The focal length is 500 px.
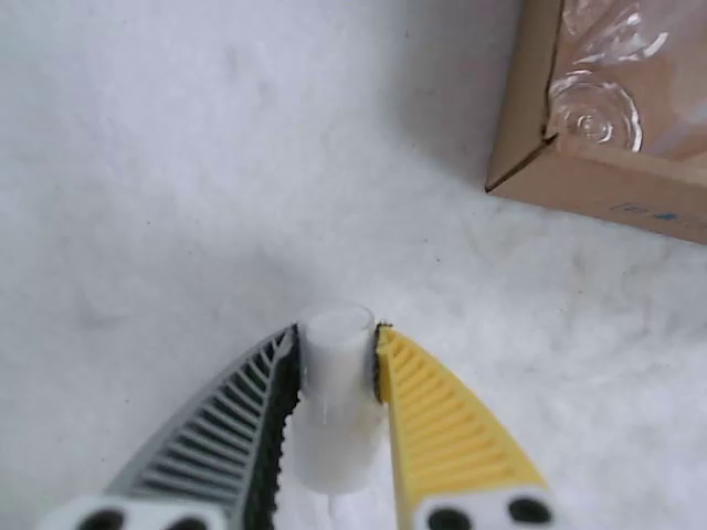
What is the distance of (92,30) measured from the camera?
0.587ft

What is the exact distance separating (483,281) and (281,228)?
0.069 m

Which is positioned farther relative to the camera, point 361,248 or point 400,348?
point 361,248

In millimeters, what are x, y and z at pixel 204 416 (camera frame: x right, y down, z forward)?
(-30, 30, 99)

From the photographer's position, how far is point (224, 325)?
0.540 ft

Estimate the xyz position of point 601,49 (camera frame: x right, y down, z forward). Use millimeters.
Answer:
(78, -69, 159)

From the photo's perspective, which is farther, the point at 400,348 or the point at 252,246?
the point at 252,246

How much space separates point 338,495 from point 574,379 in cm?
8.1

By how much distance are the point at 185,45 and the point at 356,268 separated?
10.0 cm

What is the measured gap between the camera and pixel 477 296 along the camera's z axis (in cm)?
16.2

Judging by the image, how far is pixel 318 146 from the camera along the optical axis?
17.0 cm

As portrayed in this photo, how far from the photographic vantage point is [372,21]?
0.174 meters

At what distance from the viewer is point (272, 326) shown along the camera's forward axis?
0.536 ft

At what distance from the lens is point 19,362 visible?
0.166 m

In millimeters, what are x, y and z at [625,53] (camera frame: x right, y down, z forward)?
(86, -68, 160)

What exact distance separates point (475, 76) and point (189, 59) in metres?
0.100

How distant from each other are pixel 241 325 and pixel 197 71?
90mm

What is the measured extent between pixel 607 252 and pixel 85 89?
0.186 metres

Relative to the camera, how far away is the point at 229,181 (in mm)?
170

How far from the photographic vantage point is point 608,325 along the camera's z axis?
159mm
